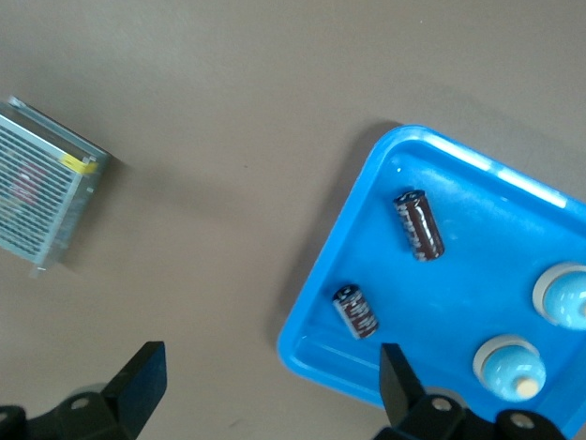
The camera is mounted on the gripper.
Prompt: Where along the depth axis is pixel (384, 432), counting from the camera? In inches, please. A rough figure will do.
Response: 3

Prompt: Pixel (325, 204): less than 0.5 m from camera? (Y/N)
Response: Y

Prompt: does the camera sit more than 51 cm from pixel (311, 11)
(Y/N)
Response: N

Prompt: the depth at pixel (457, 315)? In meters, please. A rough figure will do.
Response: 0.37

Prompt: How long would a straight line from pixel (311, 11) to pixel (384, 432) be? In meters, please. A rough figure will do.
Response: 0.31

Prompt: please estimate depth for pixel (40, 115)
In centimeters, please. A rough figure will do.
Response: 33

